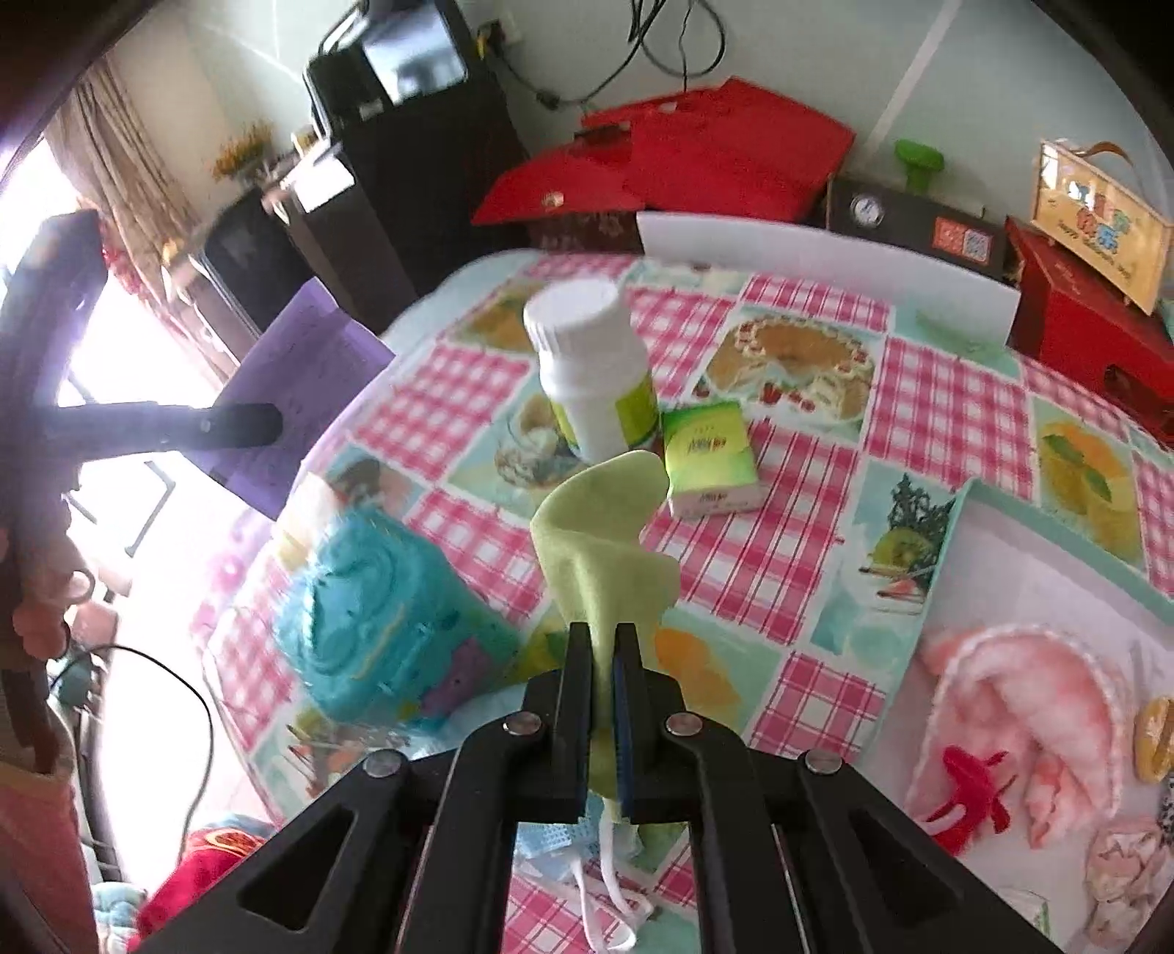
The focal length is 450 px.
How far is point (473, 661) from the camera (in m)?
0.182
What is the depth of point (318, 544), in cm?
18.0
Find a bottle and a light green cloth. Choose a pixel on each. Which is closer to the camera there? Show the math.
Bottle: pixel (593, 362), depth ≈ 20.5 cm
Light green cloth: pixel (605, 581), depth ≈ 13.2 cm
Compare the depths: 13.2 < 20.5
Answer: light green cloth
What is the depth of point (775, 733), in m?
0.164
